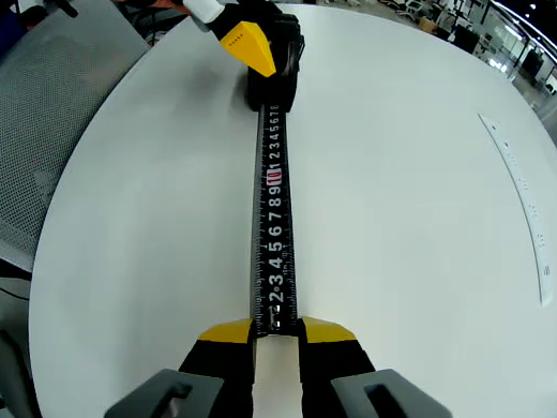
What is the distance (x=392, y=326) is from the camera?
0.124m

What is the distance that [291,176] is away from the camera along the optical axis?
6.75 inches

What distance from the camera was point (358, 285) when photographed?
0.137 metres

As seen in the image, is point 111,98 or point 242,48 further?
point 111,98

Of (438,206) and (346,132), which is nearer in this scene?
(438,206)

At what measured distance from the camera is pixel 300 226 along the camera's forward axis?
15.4cm

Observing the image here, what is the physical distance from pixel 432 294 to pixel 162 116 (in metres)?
0.297

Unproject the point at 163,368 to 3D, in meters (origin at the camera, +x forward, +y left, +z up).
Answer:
(0.109, 0.075, -0.106)

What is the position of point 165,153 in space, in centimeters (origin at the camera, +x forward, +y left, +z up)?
(18.2, 10.1, 5.0)

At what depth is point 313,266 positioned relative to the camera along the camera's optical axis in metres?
0.143

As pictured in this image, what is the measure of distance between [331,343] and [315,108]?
0.200 metres

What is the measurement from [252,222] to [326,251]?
0.054 m

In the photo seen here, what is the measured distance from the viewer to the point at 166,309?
12.7 cm

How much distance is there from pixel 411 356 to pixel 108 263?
235 millimetres

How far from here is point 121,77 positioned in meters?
0.275

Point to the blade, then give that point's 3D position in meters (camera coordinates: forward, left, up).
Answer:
[272,219], at (0.138, 0.004, -0.006)

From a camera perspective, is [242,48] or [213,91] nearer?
[242,48]

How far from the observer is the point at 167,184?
0.551ft
